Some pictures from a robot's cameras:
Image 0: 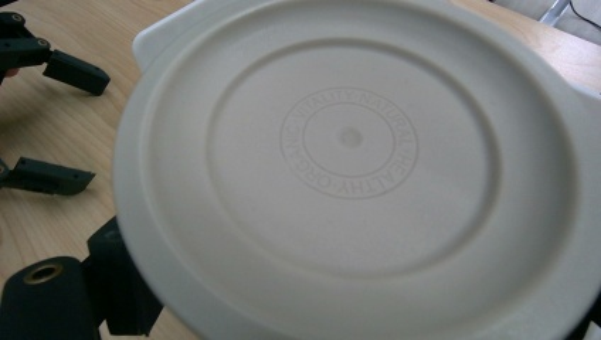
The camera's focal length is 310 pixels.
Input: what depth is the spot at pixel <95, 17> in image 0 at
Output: around 0.32 meters
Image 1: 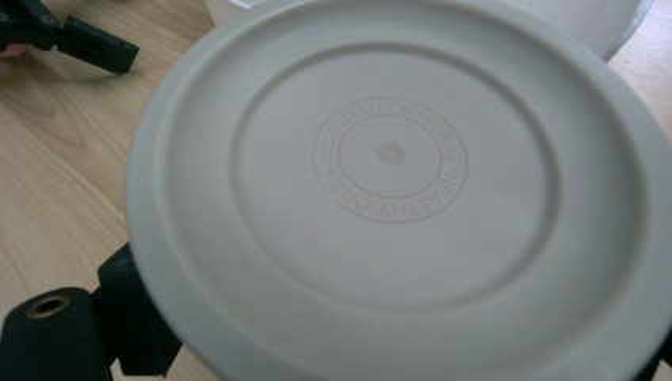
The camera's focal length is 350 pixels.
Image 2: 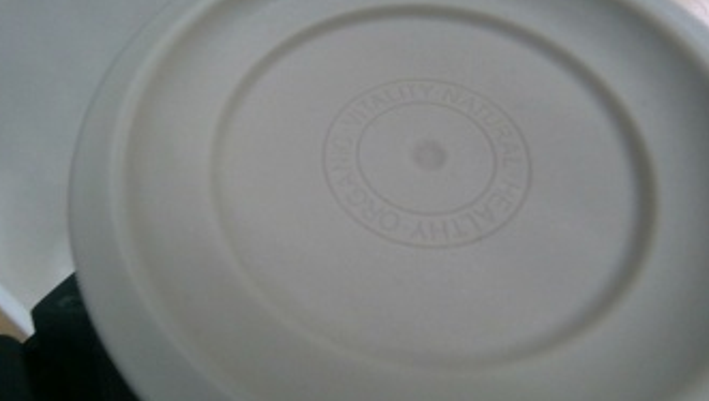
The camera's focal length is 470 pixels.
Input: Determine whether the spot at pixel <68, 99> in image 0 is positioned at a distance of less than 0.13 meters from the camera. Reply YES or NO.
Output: NO
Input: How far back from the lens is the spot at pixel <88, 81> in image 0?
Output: around 0.25 meters
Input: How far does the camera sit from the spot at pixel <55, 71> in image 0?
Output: around 0.24 meters
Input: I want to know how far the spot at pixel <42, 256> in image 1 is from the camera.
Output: around 0.17 meters
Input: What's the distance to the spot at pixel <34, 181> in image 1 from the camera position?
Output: around 0.19 meters
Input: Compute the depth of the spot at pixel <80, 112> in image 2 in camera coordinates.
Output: around 0.15 meters
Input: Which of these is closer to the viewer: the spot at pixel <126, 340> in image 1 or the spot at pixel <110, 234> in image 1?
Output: the spot at pixel <126, 340> in image 1
